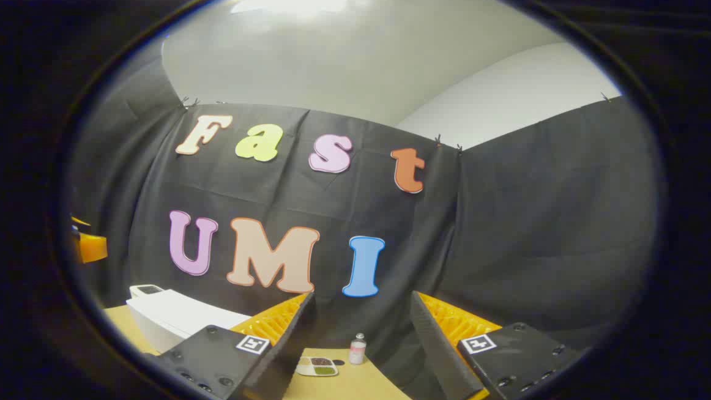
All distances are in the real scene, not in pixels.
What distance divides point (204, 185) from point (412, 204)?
104.3 cm

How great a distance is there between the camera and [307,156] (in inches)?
35.47

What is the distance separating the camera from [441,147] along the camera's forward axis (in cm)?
111.9

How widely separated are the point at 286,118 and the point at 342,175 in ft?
1.602

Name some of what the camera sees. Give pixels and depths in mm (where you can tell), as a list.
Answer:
- small bottle [357,348]: 567 mm
- microwave [169,320]

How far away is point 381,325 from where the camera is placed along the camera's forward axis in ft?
2.581

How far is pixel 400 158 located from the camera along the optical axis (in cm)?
103.0

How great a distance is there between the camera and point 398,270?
0.870 metres

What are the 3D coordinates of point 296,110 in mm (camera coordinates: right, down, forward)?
(-337, -575, 972)

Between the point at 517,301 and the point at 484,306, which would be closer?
the point at 517,301

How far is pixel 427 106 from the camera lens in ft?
6.322

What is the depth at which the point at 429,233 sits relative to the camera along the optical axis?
92.7cm

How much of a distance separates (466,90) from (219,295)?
241.2 centimetres

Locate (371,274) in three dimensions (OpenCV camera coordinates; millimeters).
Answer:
(71, 381, 830)

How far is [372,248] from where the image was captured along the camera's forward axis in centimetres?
86.1

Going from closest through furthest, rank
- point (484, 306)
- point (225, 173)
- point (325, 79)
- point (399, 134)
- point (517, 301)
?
1. point (517, 301)
2. point (484, 306)
3. point (225, 173)
4. point (399, 134)
5. point (325, 79)

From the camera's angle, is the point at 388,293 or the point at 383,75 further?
the point at 383,75

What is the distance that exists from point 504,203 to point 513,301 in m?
0.508
